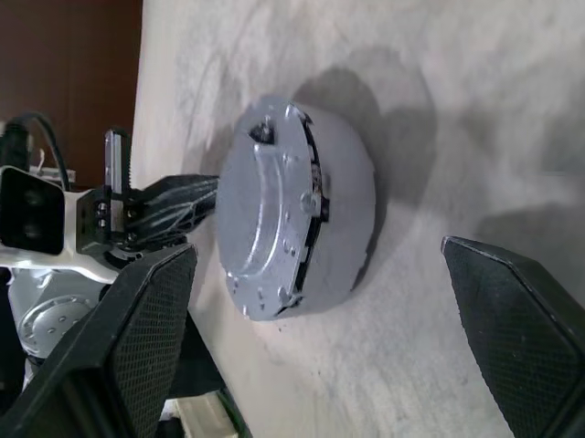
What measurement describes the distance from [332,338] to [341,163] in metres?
0.09

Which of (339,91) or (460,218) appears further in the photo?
(339,91)

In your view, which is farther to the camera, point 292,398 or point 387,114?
point 292,398

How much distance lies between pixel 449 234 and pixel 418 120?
0.04m

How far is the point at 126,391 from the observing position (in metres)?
0.06

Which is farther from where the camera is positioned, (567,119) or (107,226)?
(107,226)

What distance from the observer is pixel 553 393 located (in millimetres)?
61

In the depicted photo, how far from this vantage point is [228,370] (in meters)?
0.26

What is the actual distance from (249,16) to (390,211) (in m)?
0.19

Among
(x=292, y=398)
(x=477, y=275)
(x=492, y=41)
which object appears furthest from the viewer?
(x=292, y=398)

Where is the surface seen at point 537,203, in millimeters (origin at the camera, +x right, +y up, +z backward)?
(67, 4, -95)

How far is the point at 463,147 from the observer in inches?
4.39

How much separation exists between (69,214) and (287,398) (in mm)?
165

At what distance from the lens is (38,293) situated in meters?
0.27

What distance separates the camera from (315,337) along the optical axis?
17.3cm

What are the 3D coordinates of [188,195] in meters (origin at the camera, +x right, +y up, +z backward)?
(-0.053, 0.012, -0.193)

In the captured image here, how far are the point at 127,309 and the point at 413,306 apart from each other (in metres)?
0.10

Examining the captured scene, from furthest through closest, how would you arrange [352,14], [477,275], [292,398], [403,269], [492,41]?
[292,398] > [352,14] > [403,269] > [492,41] > [477,275]

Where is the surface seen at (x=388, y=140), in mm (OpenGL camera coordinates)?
(38, 30, -137)

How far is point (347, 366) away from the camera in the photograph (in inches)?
6.06

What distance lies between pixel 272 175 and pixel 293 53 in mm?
109

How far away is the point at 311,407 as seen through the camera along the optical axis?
17.4 cm

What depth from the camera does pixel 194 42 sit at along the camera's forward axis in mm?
344
